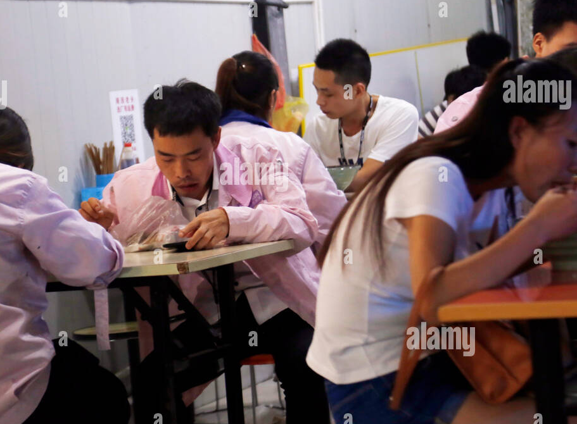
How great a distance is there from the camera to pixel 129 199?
2.97 meters

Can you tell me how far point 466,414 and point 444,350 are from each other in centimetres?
13

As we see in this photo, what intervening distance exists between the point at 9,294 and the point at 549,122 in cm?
133

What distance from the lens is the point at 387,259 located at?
1625mm

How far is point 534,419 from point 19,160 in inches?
57.4

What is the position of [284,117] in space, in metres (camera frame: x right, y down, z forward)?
(-0.02, -0.53, 5.03)

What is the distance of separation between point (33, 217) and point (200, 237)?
0.57 meters

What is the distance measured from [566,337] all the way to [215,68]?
11.3ft

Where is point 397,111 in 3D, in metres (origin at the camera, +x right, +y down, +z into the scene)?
(0.54, -0.50, 4.45)

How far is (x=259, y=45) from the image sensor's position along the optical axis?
505 centimetres

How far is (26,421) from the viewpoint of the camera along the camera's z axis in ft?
7.19

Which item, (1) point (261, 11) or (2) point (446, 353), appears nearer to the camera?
(2) point (446, 353)

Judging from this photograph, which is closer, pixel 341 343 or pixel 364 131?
pixel 341 343

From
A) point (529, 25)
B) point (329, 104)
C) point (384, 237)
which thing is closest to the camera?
point (384, 237)

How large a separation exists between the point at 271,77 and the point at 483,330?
1894 millimetres

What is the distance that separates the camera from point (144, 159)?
4302 mm

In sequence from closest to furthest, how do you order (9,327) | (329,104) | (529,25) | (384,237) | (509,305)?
1. (509,305)
2. (384,237)
3. (9,327)
4. (329,104)
5. (529,25)

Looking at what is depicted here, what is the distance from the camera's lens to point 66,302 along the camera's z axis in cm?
381

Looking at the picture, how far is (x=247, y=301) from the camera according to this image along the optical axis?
2957mm

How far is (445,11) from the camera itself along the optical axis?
7.62 meters

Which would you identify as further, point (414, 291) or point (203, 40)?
point (203, 40)

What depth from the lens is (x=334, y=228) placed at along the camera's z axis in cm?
171

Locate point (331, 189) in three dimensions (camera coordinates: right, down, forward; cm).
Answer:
(15, -8, 316)
